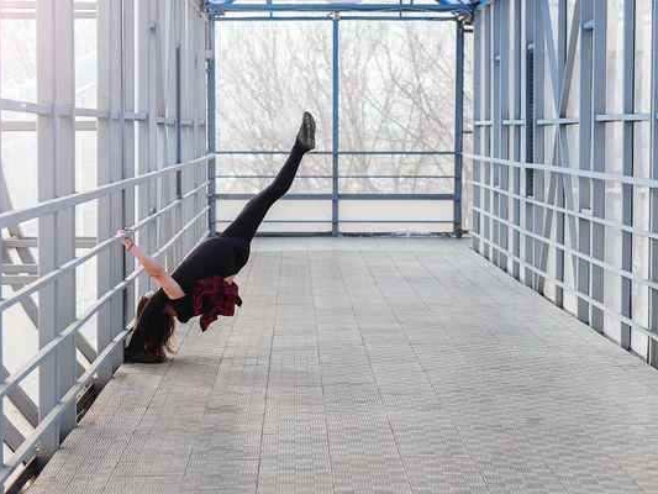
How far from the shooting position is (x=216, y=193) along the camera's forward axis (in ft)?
58.6

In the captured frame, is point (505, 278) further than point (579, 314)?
Yes

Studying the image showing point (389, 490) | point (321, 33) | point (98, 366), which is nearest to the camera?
point (389, 490)

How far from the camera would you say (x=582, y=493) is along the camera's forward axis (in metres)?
4.91

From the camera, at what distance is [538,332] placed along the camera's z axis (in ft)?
29.8

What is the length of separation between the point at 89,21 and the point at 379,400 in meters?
12.3

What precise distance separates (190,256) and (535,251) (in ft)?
15.6

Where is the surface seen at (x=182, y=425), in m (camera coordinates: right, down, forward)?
(-0.73, 0.89, 6.12)

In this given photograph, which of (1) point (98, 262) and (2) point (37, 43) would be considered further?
(1) point (98, 262)

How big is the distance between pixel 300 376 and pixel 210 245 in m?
1.19

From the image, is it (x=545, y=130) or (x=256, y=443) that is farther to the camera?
(x=545, y=130)

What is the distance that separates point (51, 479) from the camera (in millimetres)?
5126

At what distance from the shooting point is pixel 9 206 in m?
9.59

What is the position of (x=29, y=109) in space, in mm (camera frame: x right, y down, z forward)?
(-1249, -573, 5094)

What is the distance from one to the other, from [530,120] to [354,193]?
5.98 m

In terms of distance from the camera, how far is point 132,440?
5.82 m

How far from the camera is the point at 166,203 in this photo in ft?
37.9

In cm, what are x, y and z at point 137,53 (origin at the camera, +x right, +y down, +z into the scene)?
(-147, -149, 941)

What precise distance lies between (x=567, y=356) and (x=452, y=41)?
13.8m

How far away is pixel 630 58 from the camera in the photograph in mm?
8426

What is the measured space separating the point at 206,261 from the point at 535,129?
4.93 m

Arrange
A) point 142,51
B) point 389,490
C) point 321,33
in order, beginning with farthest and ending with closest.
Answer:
point 321,33 → point 142,51 → point 389,490

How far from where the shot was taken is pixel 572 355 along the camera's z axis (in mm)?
8149
